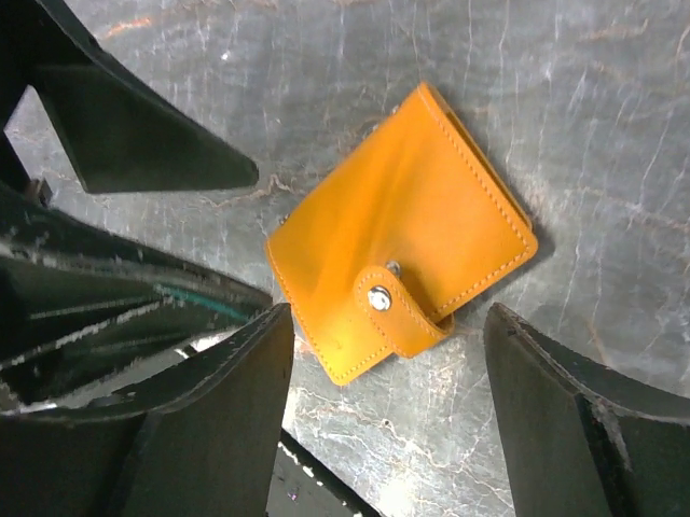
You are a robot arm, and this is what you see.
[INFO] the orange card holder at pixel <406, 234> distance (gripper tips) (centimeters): 3.8
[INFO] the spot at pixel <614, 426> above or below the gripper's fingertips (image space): below
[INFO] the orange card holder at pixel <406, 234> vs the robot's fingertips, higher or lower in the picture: higher
